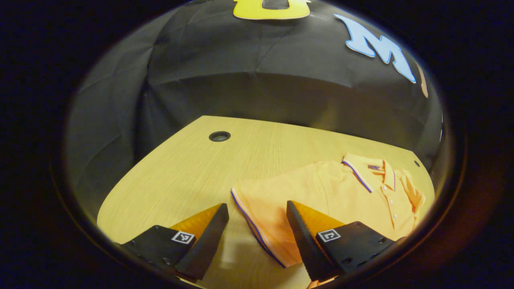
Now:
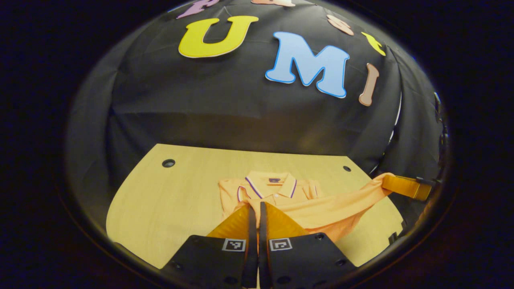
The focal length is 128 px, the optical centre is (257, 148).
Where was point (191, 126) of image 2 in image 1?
[256, 91]
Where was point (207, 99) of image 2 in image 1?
[280, 58]
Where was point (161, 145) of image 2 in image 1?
[209, 117]
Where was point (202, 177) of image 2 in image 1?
[283, 159]
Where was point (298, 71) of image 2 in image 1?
[374, 48]
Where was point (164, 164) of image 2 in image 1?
[212, 138]
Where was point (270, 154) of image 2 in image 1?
[355, 137]
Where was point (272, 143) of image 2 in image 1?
[358, 123]
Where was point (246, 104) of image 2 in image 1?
[332, 70]
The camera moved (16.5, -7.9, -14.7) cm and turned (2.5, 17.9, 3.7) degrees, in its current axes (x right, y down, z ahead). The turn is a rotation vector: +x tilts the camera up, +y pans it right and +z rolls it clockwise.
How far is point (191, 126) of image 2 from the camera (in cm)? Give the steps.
Match in image 1: (256, 91)
Lens distortion: too large to triangulate
Estimated depth ≈ 52.3 cm
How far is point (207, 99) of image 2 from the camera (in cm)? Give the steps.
Match in image 1: (280, 58)
Lens distortion: too large to triangulate
Estimated depth ≈ 47.5 cm
